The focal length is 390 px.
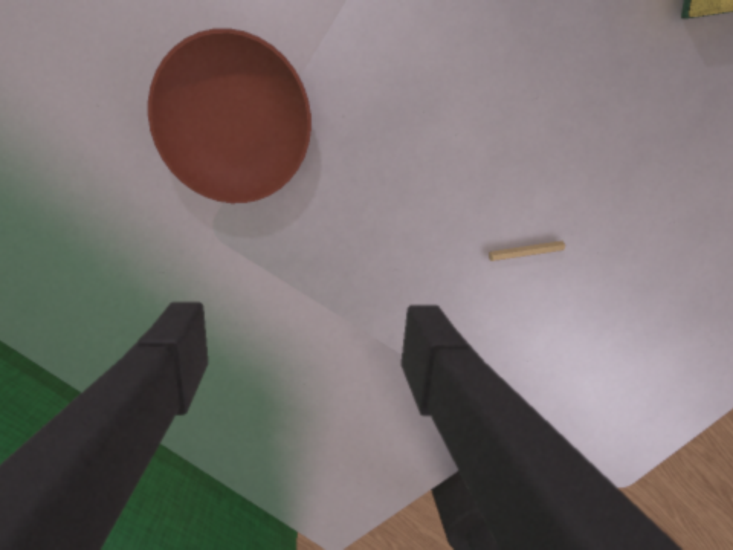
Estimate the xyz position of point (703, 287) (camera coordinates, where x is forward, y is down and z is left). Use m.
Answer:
(0.422, 0.013, -0.323)

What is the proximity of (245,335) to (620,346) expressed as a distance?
15.22 inches

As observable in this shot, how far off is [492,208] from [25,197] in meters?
0.41

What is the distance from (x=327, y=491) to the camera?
46.8 centimetres

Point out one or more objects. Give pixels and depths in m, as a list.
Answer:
- bowl (229, 115): 0.298 m

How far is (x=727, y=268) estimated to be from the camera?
1.368 feet

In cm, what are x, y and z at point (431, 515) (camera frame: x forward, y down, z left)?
(144.7, 87.6, -22.5)

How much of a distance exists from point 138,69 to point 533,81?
31.1 cm

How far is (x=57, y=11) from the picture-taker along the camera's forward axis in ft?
0.85

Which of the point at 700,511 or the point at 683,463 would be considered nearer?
the point at 683,463

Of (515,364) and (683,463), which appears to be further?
(683,463)

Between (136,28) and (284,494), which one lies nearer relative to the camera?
(136,28)

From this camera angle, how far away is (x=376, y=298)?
380mm

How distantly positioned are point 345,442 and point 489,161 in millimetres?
330

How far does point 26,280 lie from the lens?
325 mm

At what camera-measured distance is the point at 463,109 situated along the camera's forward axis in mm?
327

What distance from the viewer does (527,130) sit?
34.1 cm

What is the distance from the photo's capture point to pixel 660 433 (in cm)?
49.1
